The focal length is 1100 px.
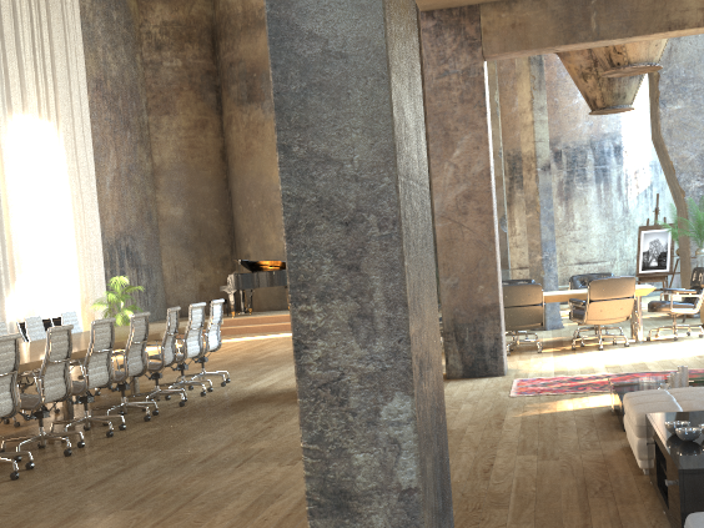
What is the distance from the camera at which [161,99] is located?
26674mm

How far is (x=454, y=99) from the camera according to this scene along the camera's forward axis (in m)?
11.7

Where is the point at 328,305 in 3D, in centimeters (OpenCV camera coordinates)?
(-9, 16, 411)

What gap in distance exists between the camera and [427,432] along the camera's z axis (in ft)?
14.4

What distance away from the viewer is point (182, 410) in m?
10.8

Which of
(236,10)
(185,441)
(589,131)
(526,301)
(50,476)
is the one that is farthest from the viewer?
(236,10)

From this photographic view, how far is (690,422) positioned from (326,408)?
241 cm

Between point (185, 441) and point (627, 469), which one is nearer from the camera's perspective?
point (627, 469)

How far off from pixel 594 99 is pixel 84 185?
9.95 m

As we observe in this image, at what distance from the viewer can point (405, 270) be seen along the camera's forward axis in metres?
4.07

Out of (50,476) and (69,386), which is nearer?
(50,476)

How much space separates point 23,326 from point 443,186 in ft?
27.8

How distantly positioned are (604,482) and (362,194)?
9.32 ft

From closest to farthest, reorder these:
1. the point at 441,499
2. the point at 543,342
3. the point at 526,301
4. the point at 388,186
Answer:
the point at 388,186
the point at 441,499
the point at 526,301
the point at 543,342

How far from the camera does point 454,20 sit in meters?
11.7

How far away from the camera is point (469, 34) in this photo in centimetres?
1165

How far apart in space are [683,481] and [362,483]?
139 cm

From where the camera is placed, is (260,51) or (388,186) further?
(260,51)

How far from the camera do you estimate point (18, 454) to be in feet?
25.8

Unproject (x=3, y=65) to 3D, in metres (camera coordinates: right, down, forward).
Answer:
(-6.09, -3.46, 19.12)

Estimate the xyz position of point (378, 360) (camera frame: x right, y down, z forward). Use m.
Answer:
(0.10, 0.36, 4.08)

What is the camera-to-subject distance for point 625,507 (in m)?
5.49

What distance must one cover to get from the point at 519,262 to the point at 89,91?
10159 mm
